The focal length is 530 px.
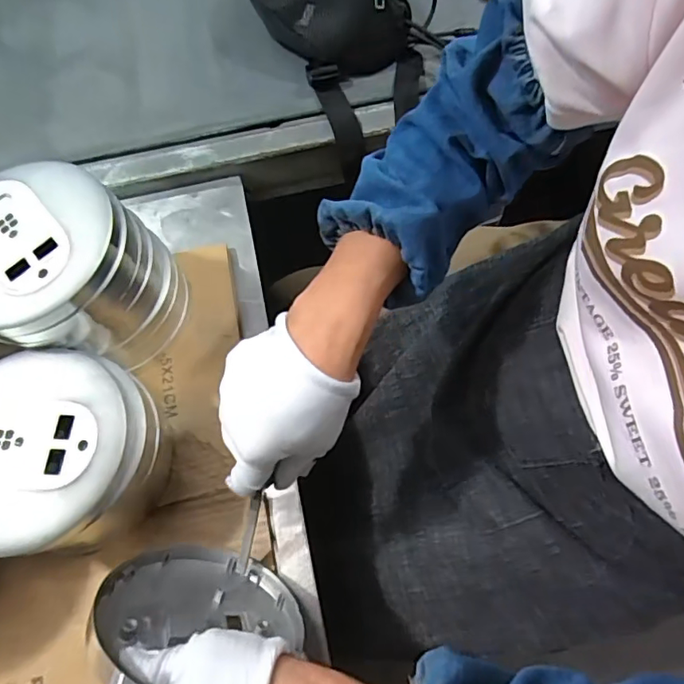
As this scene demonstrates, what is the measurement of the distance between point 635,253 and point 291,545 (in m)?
0.329

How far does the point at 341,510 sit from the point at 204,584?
0.563ft

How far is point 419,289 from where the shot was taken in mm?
338

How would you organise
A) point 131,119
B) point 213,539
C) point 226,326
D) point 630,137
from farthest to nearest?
1. point 131,119
2. point 226,326
3. point 213,539
4. point 630,137

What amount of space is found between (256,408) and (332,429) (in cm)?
4.9

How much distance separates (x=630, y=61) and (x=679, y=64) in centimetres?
3.2

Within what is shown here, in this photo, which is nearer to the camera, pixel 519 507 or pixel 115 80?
pixel 519 507

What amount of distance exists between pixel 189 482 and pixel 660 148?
15.85 inches

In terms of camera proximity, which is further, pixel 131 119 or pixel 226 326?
pixel 131 119

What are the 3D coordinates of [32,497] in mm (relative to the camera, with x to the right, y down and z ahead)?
(-194, 96, 342)

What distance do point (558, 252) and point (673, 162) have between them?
0.678ft

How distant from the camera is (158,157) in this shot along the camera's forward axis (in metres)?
0.542

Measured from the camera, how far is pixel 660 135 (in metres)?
0.234

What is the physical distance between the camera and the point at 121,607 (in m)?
0.359

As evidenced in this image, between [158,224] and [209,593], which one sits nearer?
[209,593]

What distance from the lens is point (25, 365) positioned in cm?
37.3

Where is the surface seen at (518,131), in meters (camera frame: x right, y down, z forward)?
(0.109, -0.130, 0.315)

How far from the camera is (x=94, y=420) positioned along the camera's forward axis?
35.7 cm

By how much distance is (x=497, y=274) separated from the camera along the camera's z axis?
48.4 centimetres

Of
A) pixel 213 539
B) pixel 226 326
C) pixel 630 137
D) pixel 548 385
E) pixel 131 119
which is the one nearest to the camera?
pixel 630 137

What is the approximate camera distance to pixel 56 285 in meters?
0.352

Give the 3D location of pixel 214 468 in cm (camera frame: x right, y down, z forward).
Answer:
(-10.6, 10.4, 45.0)

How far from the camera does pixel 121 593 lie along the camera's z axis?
14.53 inches
